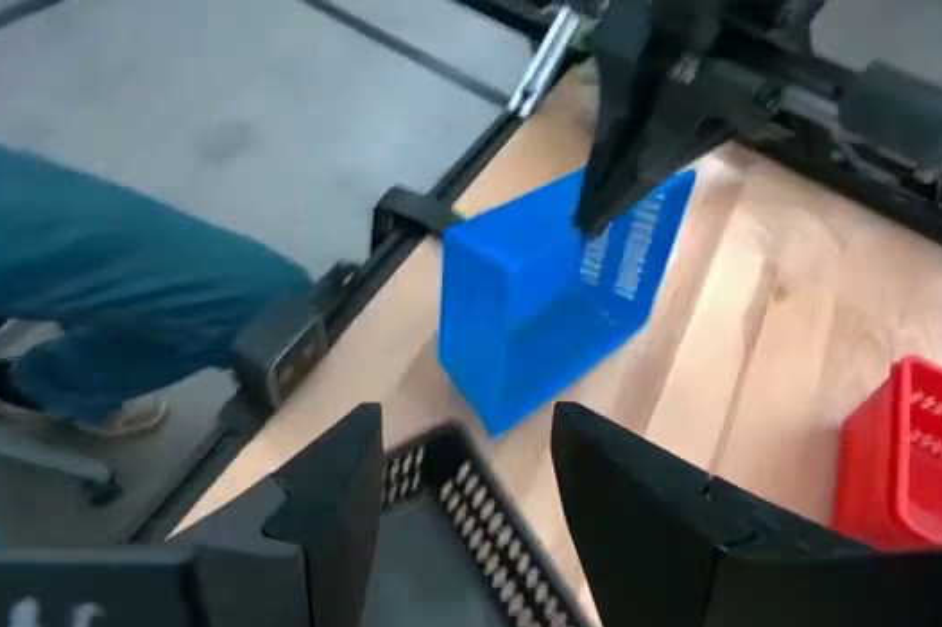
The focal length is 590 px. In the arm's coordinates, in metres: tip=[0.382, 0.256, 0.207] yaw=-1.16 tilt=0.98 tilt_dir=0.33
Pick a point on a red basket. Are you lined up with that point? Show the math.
Red basket: at (907, 516)
Spot straight below the gripper: (387, 614)
Offset right in the picture ~ 0.239 m
Offset up in the picture ~ 0.037 m
Picture right, in the arm's axes = (cos(yaw), sin(yaw)) = (cos(-1.16), sin(-1.16)) = (0.399, -0.917)
Picture up, in the arm's axes = (-sin(yaw), cos(yaw)) = (0.917, 0.399)
Move = offset right * picture right + offset up * picture up = 0.239 * (0.399, -0.917) + 0.037 * (0.917, 0.399) = (0.129, -0.204) m
New position = tip + move = (0.382, 0.256) + (0.129, -0.204) = (0.511, 0.052) m
Length of the move = sqrt(0.129**2 + (-0.204)**2) = 0.241 m
Lined up (within 0.02 m)? 0.241 >= 0.02, so no
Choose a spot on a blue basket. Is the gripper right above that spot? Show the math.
Blue basket: at (548, 292)
Spot straight below the gripper: (387, 614)
Offset right in the picture ~ 0.091 m
Offset up in the picture ~ 0.177 m
Picture right, in the arm's axes = (cos(yaw), sin(yaw)) = (cos(-1.16), sin(-1.16)) = (0.399, -0.917)
Picture up, in the arm's axes = (-sin(yaw), cos(yaw)) = (0.917, 0.399)
Move = offset right * picture right + offset up * picture up = 0.091 * (0.399, -0.917) + 0.177 * (0.917, 0.399) = (0.199, -0.013) m
New position = tip + move = (0.382, 0.256) + (0.199, -0.013) = (0.581, 0.243) m
Length of the move = sqrt(0.199**2 + (-0.013)**2) = 0.199 m
Lined up (within 0.02 m)? 0.199 >= 0.02, so no
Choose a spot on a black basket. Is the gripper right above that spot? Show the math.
Black basket: at (462, 566)
Spot straight below the gripper: (387, 614)
Offset right in the picture ~ 0.037 m
Offset up in the picture ~ 0.022 m
Picture right, in the arm's axes = (cos(yaw), sin(yaw)) = (cos(-1.16), sin(-1.16)) = (0.399, -0.917)
Picture up, in the arm's axes = (-sin(yaw), cos(yaw)) = (0.917, 0.399)
Move = offset right * picture right + offset up * picture up = 0.037 * (0.399, -0.917) + 0.022 * (0.917, 0.399) = (0.035, -0.025) m
New position = tip + move = (0.382, 0.256) + (0.035, -0.025) = (0.417, 0.231) m
Length of the move = sqrt(0.035**2 + (-0.025)**2) = 0.043 m
Lined up (within 0.02 m)? 0.043 >= 0.02, so no
